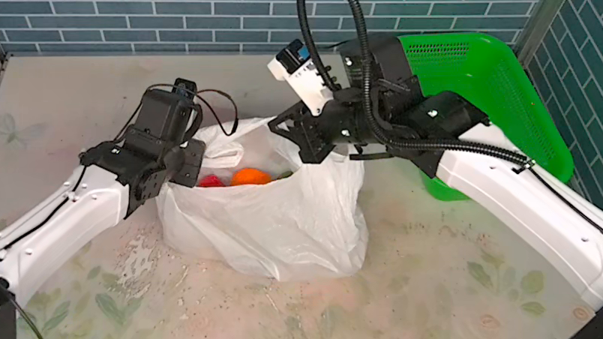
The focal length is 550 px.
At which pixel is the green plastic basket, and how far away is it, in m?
(528, 124), 1.043 m
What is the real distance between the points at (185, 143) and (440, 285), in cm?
48.0
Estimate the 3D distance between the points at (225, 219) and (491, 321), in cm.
45.2
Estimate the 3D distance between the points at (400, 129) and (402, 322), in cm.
44.3
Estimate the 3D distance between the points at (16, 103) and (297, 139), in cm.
68.9
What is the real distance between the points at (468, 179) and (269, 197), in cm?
33.9
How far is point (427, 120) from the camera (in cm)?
56.0
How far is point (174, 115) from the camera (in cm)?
68.2
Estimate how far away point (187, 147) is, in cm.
79.1
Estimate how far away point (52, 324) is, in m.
0.87
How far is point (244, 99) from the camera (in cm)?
117.6
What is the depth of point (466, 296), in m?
0.90
